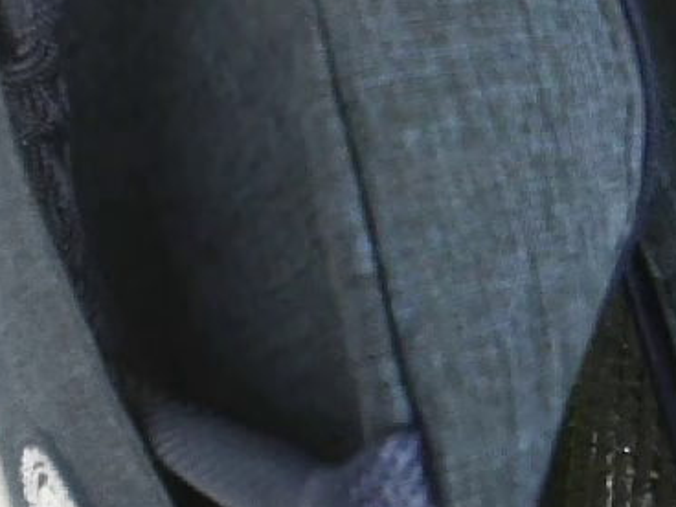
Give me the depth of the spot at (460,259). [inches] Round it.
4 inches.

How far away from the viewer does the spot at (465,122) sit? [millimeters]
108 millimeters.

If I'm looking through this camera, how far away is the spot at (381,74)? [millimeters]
108 millimeters.

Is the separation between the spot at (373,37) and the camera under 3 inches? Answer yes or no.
No.

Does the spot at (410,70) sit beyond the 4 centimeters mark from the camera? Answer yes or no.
Yes.

